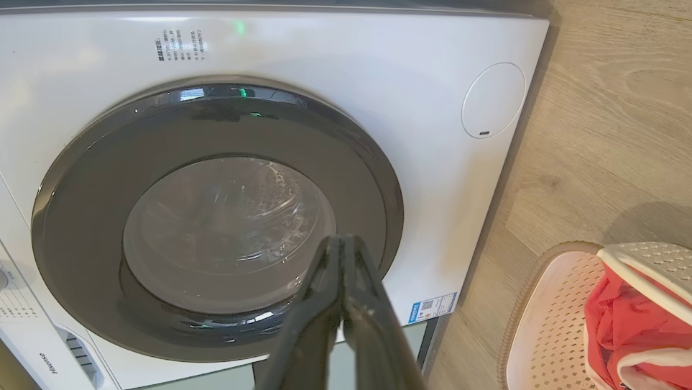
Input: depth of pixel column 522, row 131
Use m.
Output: 0.603 metres
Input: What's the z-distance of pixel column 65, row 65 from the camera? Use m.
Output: 0.353 metres
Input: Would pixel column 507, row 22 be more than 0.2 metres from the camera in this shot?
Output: yes
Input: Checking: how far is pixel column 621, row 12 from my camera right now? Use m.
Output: 0.432 metres
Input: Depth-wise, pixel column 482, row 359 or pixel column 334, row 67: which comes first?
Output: pixel column 334, row 67
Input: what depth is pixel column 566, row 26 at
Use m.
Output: 0.506 metres
